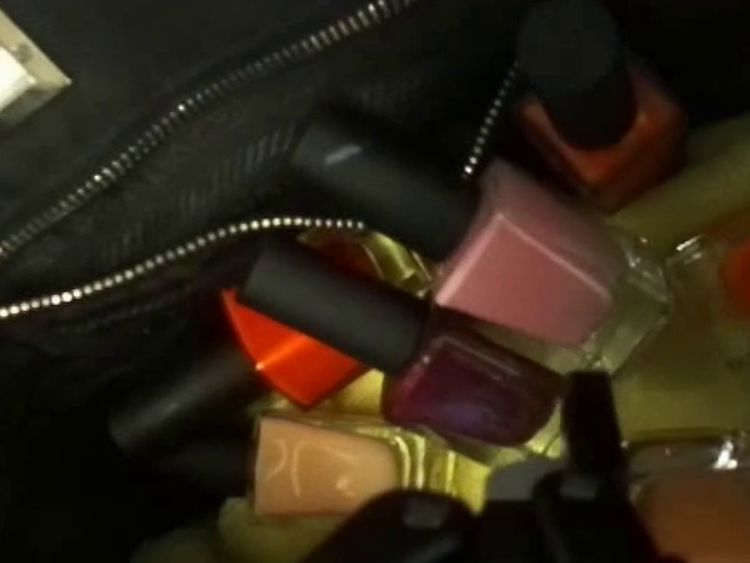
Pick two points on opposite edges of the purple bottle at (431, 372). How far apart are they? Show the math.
Real size: about 6.7 cm
Edge pixels: (250, 270), (536, 432)
Size in pixels = sqrt((536 - 250)^2 + (432 - 270)^2) = 329 px
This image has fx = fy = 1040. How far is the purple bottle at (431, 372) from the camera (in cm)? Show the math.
Distance = focal length * real size / size in pixels = 1040 * 6.7 / 329 = 21.2 cm
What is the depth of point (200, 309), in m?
0.224
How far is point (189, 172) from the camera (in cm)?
20.6
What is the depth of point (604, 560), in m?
0.107
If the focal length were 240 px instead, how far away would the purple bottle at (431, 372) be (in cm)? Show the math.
Distance = focal length * real size / size in pixels = 240 * 6.7 / 329 = 4.9 cm
